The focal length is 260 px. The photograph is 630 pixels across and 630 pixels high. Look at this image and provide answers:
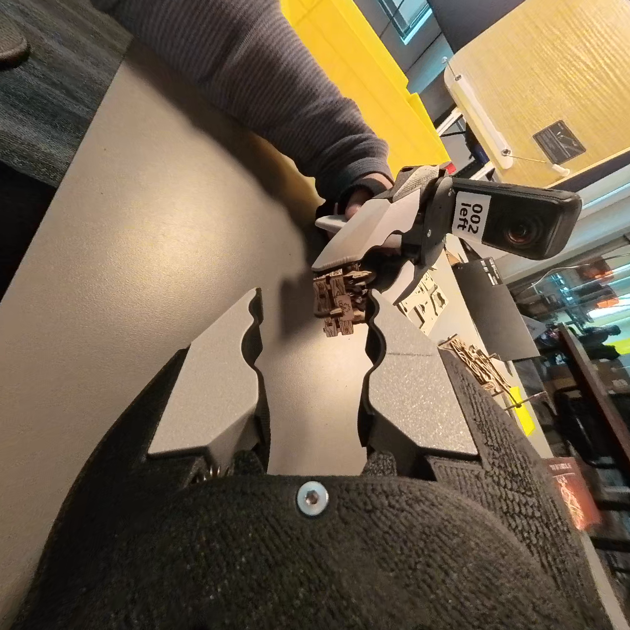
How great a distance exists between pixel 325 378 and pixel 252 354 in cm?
10.3

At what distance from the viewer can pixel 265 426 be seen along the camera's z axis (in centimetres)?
14.0

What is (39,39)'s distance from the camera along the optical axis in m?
0.89

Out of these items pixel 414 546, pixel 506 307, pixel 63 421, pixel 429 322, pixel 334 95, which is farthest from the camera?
pixel 506 307

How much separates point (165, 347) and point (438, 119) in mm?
1815

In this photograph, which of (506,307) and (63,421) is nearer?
(63,421)

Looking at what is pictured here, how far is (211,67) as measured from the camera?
0.21 m

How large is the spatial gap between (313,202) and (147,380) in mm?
240

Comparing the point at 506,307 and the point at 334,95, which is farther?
the point at 506,307

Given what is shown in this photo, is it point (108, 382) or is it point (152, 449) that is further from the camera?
point (108, 382)

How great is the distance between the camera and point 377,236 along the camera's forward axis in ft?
0.52

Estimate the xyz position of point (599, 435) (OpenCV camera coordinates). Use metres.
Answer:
(2.231, 0.948, 2.072)

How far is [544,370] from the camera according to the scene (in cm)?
468.4

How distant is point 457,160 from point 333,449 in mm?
3694

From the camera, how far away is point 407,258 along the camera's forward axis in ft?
0.67

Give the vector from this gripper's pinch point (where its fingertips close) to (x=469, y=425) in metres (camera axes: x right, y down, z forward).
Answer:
(0.040, 0.042, -0.086)

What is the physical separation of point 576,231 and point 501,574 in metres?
5.83

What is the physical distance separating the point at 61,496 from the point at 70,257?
0.317 feet

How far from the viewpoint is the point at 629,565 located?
10.253 feet

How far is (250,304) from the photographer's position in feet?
0.39

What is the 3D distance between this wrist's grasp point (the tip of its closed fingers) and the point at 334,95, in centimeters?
19.4

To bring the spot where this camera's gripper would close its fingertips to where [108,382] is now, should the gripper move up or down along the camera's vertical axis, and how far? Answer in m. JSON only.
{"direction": "down", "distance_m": 0.042}

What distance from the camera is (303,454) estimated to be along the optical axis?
0.16m

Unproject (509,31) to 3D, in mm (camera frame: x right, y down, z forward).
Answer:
(349, -509, 475)

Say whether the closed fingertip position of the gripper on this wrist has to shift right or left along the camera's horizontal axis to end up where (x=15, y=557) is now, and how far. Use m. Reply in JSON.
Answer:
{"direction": "left", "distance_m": 0.091}

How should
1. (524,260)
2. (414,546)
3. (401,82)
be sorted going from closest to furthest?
(414,546) → (401,82) → (524,260)

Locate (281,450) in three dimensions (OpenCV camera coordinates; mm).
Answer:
(-19, 77, 151)
